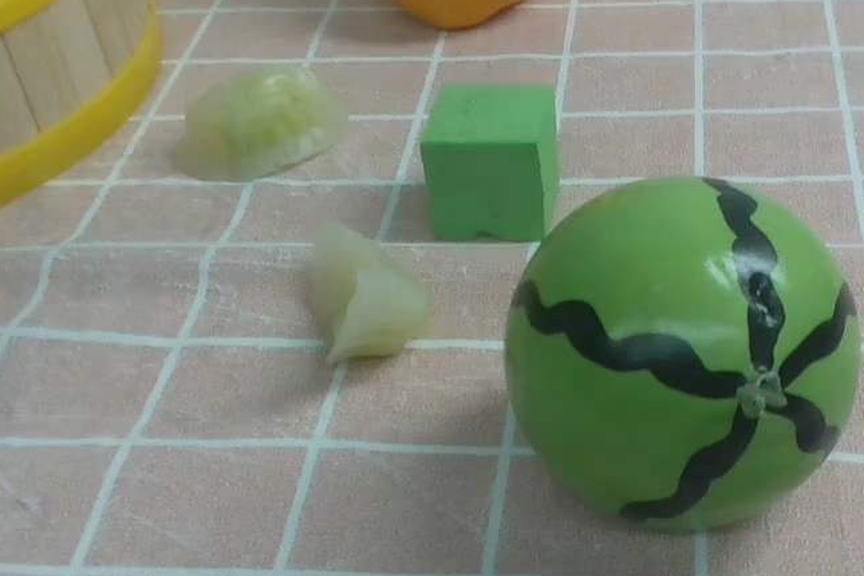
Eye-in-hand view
Does the width of the toy watermelon at x=683, y=322 exceed 50 mm? Yes or no?
Answer: Yes
